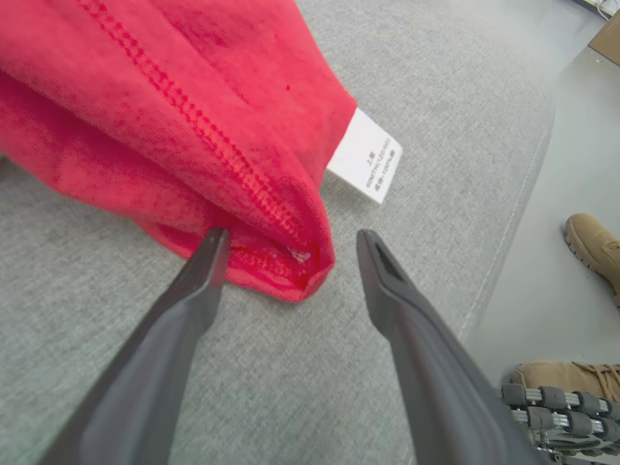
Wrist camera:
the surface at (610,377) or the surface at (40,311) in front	The surface at (40,311)
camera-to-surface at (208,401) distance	3.4 in
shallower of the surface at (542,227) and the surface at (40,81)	The surface at (40,81)
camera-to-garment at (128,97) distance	2.5 in
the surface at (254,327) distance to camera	3.9 in
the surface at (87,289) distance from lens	3.3 in
